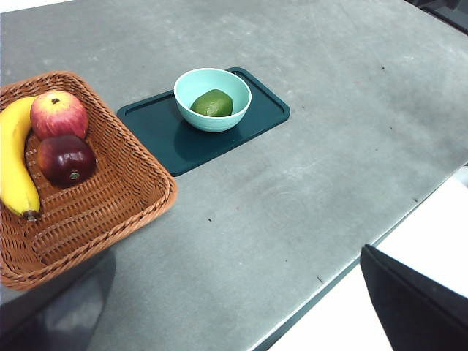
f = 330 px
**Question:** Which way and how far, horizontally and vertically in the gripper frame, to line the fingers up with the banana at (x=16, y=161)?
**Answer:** 27.2 cm left / 5.5 cm down

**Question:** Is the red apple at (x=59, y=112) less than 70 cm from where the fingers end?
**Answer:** Yes

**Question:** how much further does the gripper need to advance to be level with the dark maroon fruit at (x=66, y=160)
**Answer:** Roughly 27.6 cm

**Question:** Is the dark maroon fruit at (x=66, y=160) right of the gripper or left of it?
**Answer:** Left

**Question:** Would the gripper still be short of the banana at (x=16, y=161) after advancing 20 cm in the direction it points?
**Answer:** Yes

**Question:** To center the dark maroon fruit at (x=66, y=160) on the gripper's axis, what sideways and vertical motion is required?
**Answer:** 20.8 cm left / 5.2 cm down

